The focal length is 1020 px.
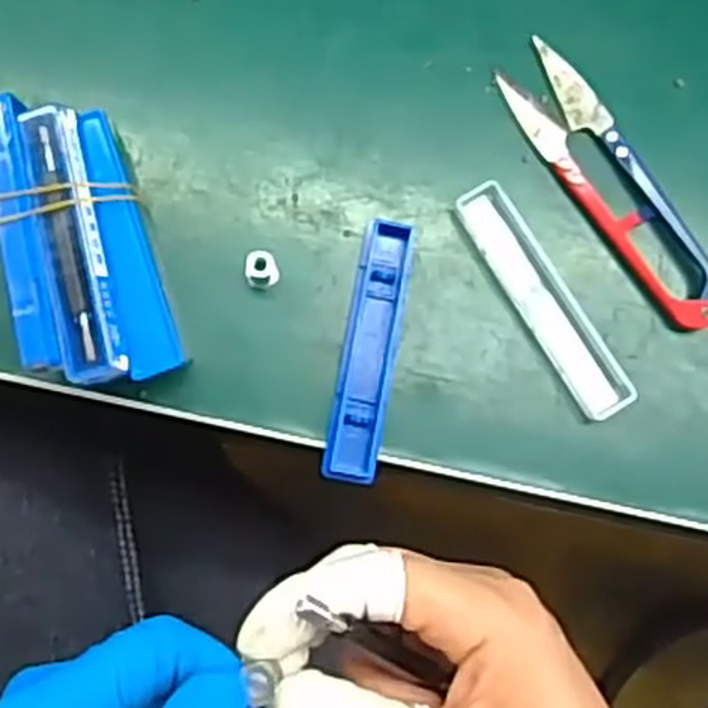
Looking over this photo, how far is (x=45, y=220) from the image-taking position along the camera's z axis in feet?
1.067

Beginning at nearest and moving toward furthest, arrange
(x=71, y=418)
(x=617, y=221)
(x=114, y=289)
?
1. (x=114, y=289)
2. (x=617, y=221)
3. (x=71, y=418)

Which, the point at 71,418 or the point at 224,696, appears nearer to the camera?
the point at 224,696

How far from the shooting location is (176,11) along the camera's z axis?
1.231 ft

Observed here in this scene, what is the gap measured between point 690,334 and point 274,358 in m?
0.150

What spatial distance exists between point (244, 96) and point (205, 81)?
1.6 cm

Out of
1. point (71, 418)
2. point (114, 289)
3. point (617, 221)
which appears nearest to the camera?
point (114, 289)

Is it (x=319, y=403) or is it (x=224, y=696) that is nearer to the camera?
(x=224, y=696)

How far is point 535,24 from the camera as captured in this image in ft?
1.241

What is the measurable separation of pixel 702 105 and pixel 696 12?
39mm

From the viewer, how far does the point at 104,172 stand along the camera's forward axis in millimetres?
339

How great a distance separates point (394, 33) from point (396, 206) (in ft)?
0.226

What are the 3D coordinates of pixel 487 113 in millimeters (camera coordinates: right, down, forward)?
(50, -90, 374)

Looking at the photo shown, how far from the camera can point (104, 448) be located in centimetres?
47.6

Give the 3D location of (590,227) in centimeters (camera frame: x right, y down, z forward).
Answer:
(8.7, -4.7, 37.4)

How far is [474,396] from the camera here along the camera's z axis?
363mm

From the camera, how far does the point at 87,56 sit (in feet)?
1.219

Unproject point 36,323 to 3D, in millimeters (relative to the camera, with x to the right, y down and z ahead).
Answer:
(-100, -10, 321)

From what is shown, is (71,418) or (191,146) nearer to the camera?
(191,146)

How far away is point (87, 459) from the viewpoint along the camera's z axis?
468mm

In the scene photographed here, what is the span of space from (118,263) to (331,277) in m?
0.076

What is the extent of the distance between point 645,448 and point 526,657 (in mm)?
108

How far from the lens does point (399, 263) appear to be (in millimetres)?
359
